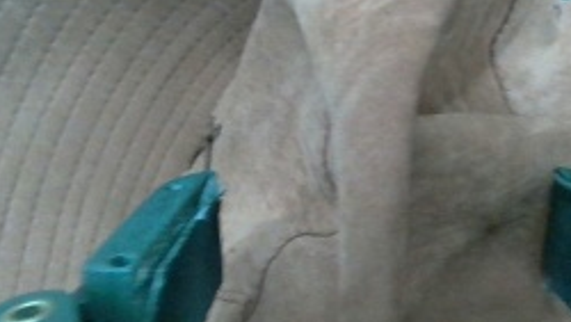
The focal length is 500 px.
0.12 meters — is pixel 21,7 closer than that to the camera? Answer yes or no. no
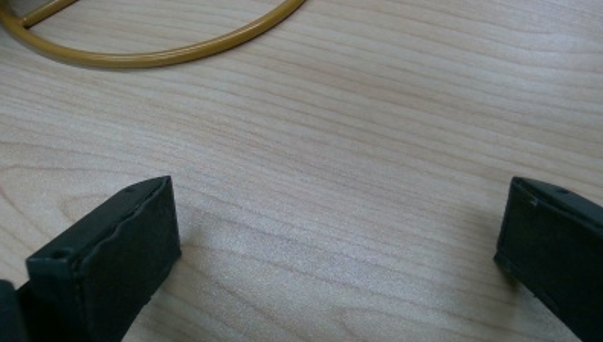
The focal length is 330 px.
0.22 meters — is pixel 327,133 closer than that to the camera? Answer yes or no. yes
